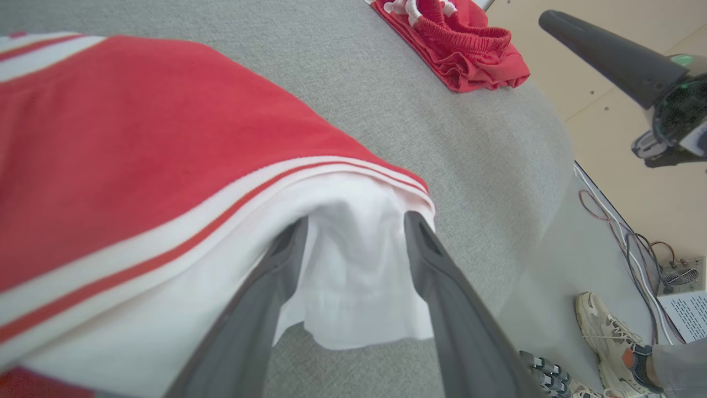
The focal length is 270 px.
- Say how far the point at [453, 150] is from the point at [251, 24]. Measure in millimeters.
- 191 millimeters.
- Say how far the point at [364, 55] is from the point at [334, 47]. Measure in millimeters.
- 29 millimeters.
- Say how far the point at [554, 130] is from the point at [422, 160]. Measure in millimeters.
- 259 millimeters.
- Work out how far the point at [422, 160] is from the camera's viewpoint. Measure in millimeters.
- 214 millimeters.
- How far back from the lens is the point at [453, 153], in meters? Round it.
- 0.24 meters.
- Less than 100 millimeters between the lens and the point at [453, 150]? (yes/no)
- No.
